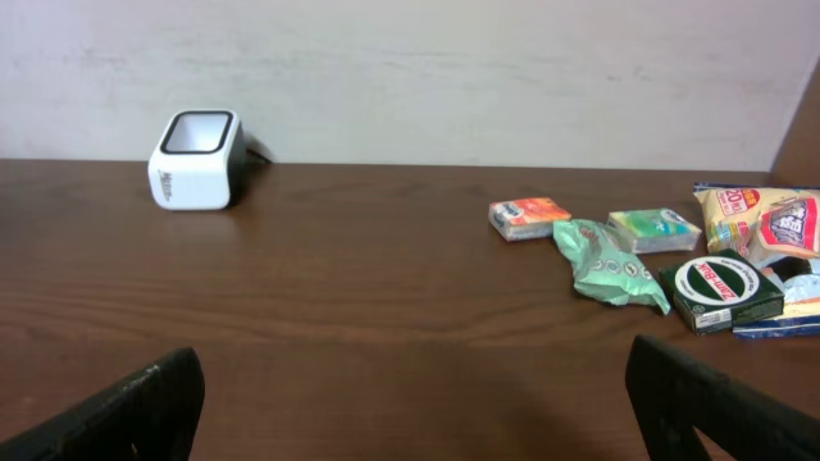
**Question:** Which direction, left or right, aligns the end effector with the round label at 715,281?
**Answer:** right

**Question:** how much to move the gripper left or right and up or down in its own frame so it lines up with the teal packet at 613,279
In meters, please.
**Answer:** 0.172 m right and 0.112 m down

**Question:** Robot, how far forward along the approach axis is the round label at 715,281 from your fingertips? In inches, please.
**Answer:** 8.9 in

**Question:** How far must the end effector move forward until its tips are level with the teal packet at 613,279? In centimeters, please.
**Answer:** 22.8 cm

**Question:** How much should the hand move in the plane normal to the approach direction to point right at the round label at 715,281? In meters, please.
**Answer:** 0.257 m right and 0.112 m down

